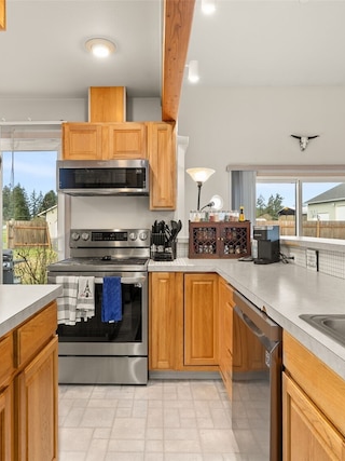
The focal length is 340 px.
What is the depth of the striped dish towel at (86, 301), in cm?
250.5
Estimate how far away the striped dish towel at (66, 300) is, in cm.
251.0
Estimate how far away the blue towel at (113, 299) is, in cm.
250.0
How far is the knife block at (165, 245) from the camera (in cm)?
293.4
